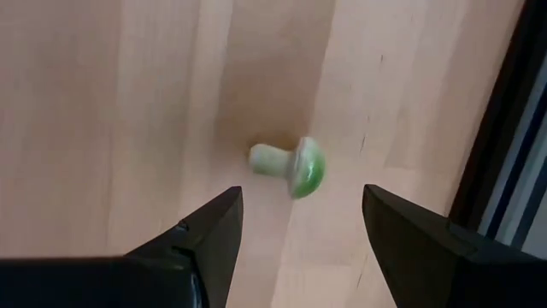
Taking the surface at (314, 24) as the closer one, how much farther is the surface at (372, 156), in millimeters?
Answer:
21 mm.
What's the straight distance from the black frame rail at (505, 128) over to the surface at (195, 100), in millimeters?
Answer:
163 mm.
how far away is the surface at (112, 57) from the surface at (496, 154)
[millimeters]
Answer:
200 mm.
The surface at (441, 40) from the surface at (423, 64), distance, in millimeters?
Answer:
14 mm.
